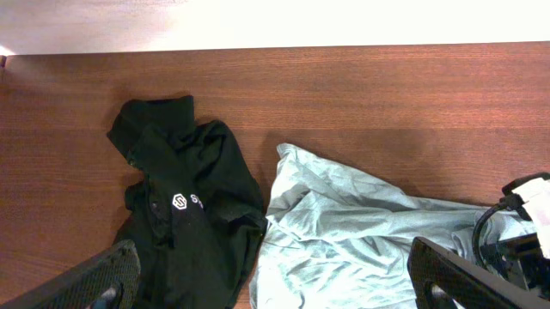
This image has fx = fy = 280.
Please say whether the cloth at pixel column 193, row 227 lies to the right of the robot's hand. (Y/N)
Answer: N.
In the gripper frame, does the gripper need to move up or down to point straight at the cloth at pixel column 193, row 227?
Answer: Down.
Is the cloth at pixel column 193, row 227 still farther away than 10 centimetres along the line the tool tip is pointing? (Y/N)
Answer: Y.
